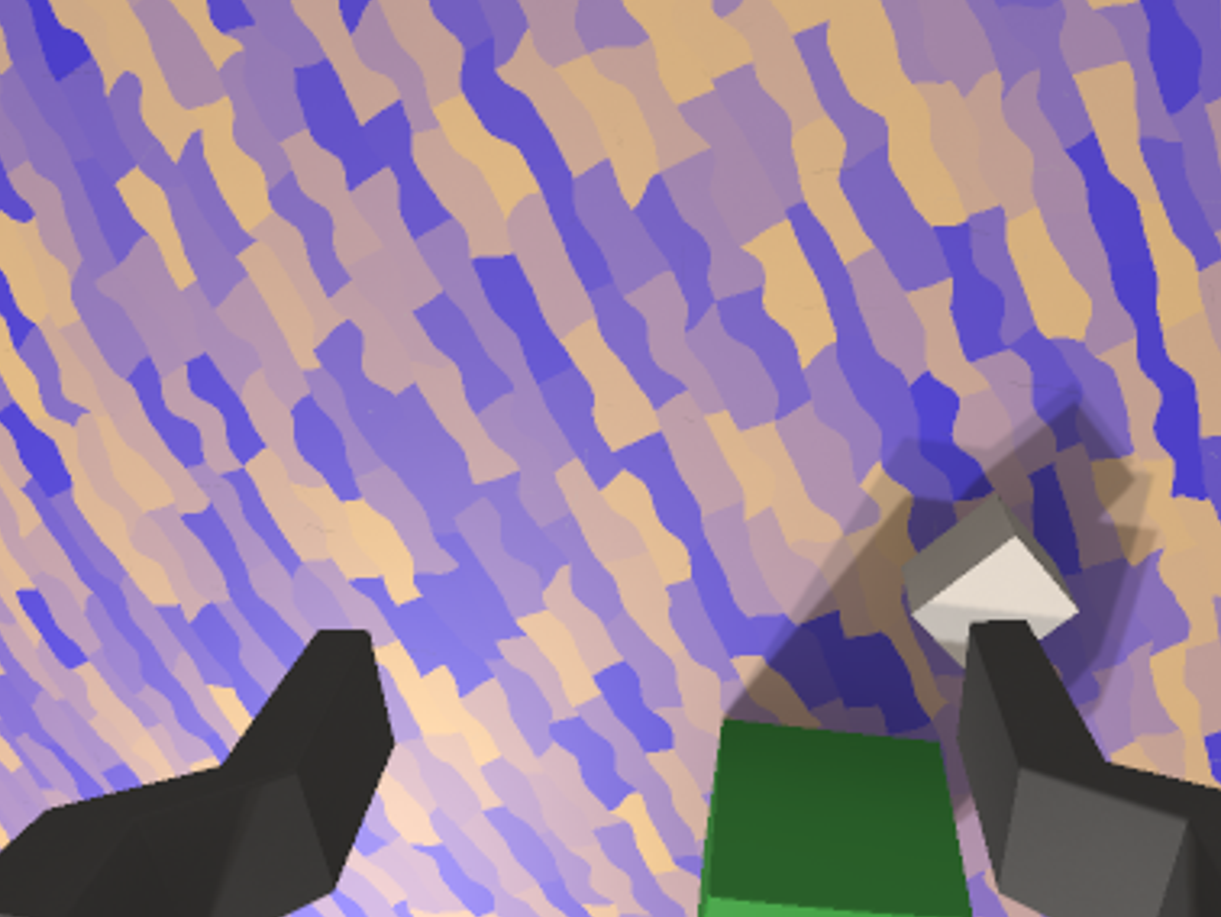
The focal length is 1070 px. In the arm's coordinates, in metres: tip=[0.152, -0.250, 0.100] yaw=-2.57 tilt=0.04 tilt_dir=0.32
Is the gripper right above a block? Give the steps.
Block: at (986, 579)
Going straight down, the gripper lands at: (710, 425)
Error right in the image ≈ 0.056 m
Error up in the image ≈ -0.025 m
Image right, in the arm's axes = (cos(yaw), sin(yaw)) = (cos(-2.57), sin(-2.57)) = (-0.841, -0.541)
Image up, in the arm's axes = (-sin(yaw), cos(yaw)) = (0.541, -0.841)
Move = error right · image right + error up · image up = 0.056 · (-0.841, -0.541) + (-0.025) · (0.541, -0.841) = (-0.061, -0.009) m
New position = tip + move = (0.152, -0.250) + (-0.061, -0.009) = (0.091, -0.259) m
Length of the move = √((-0.061)² + (-0.009)²) = 0.062 m
Lined up (within 0.02 m)? 0.062 ≥ 0.02, so no
